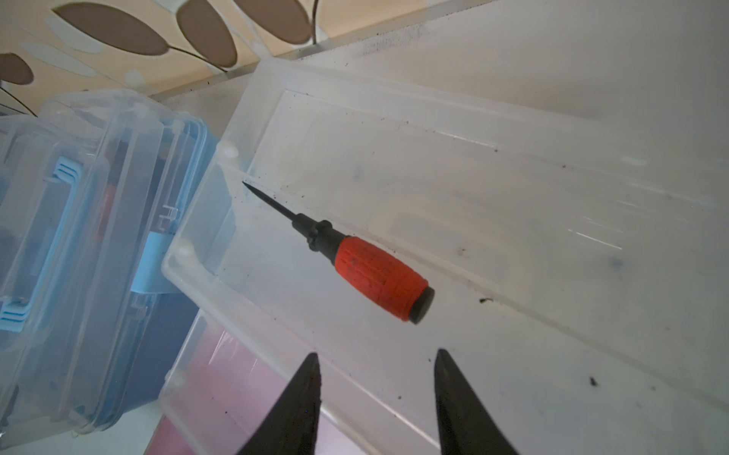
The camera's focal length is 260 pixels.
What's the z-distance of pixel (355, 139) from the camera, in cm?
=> Maybe 26.8 cm.
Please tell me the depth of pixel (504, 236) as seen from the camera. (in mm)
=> It's roughly 204 mm from the lens.
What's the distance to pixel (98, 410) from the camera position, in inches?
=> 7.9 in.
